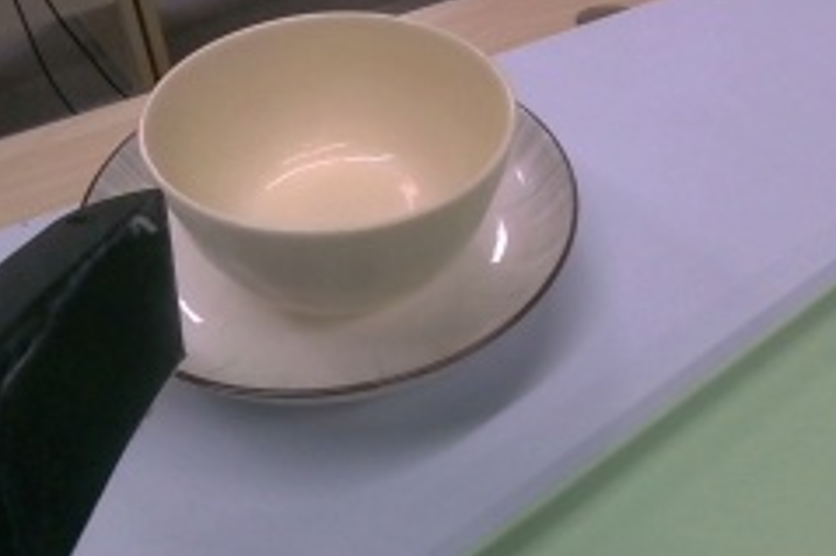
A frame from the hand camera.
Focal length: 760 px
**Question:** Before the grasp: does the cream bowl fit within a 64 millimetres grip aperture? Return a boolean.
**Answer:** False

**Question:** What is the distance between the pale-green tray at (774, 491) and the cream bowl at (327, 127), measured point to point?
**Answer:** 201 millimetres

